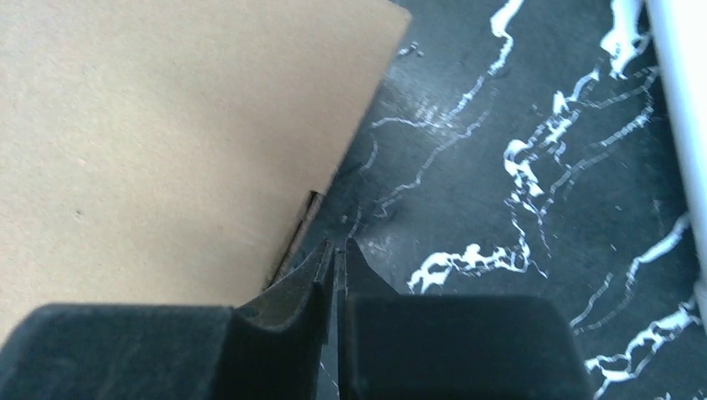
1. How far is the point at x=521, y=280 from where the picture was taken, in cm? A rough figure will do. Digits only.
20
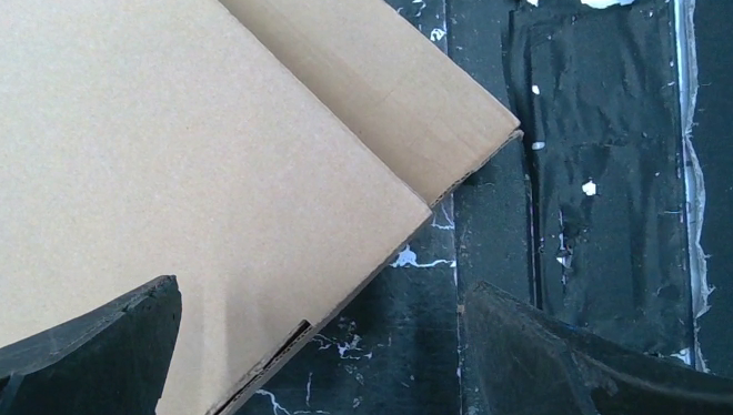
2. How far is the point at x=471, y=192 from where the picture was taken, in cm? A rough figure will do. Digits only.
23
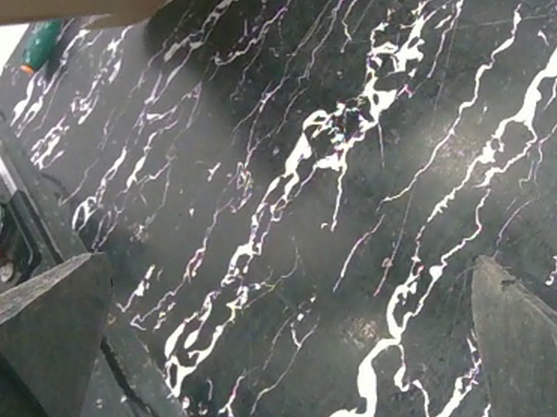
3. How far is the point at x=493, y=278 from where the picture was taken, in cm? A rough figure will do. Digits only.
13
